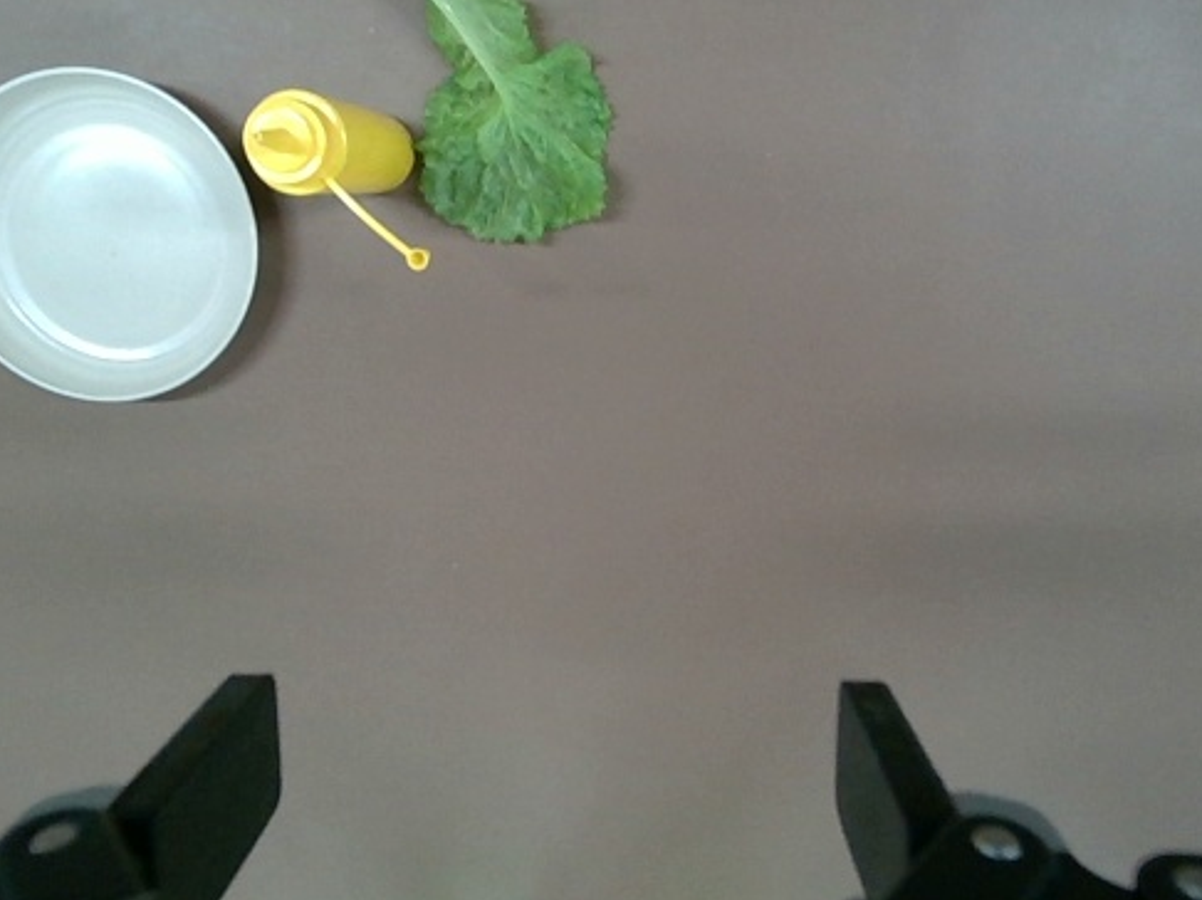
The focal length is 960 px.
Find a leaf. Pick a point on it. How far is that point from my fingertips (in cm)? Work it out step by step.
Where the fingertips would meet: at (566, 703), depth ~ 16.4 cm
Leaf: at (520, 114), depth ~ 55.1 cm
Forward = object depth - fingertip depth = 55.1 - 16.4 = 38.7 cm
Right of the fingertips ~ -5.2 cm
Down from the fingertips ~ -19.8 cm
Straight-line distance = sqrt(forward**2 + right**2 + down**2) = sqrt(38.7**2 + (-5.2)**2 + (-19.8)**2) = 43.8 cm
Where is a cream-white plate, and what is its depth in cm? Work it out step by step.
Pixel: (92, 221)
Edge pixels: (92, 70), (92, 399)
Apparent size = 399 - 70 = 329 px
Actual size ~ 19.7 cm
Depth = focal length * actual size / apparent size = 960 * 19.7 / 329 = 57.5 cm
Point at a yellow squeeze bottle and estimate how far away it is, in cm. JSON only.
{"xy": [312, 142], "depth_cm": 42.9}
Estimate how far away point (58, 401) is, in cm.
61.1
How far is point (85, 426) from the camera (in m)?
0.614
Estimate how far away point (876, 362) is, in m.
0.593
